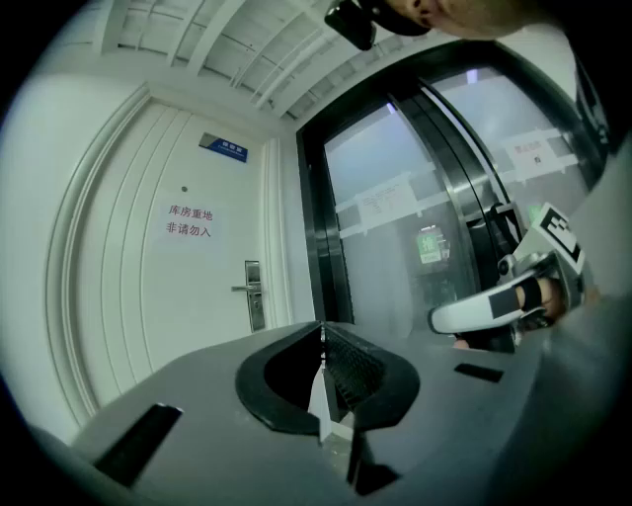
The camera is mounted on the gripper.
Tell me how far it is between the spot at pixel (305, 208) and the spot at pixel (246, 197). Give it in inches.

Roughly 16.4 inches in a straight line.

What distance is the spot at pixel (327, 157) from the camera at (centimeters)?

Roughly 108.4 centimeters from the viewpoint.

